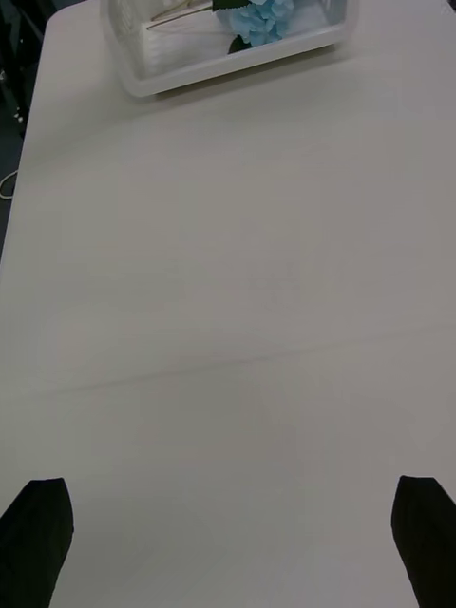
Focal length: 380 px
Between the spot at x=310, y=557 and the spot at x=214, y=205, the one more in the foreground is the spot at x=310, y=557.
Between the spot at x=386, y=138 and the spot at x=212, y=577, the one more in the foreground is the spot at x=212, y=577.
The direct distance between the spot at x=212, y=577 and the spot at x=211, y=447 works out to 105 mm.
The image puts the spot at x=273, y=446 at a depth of 354 mm.
